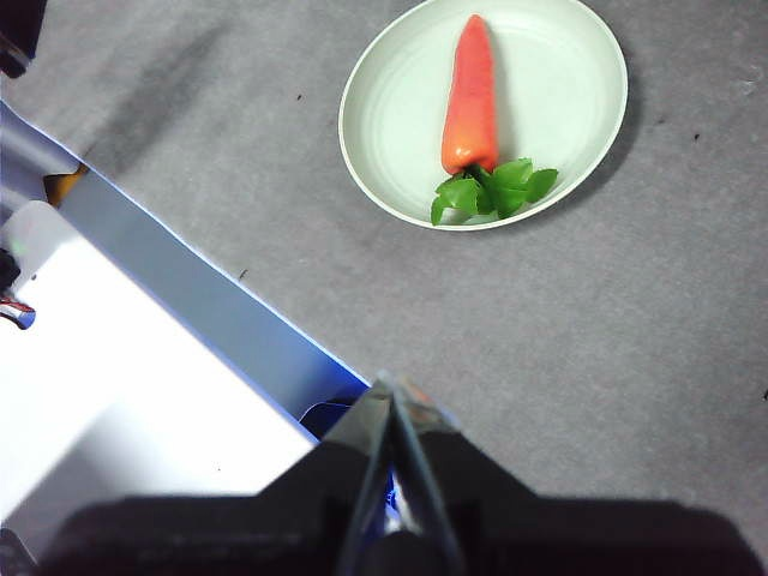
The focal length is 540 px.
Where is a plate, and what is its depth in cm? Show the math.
Pixel: (558, 60)
Opposite edges: (340, 115), (623, 115)
Size in pixels = 623 - 340 = 283 px
True size ~ 19.7 cm
Depth = focal length * true size / size in pixels = 540 * 19.7 / 283 = 37.6 cm
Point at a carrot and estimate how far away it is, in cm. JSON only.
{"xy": [471, 143], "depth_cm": 35.2}
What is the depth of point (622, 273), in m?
0.339
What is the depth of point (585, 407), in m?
0.321
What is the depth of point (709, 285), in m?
0.322
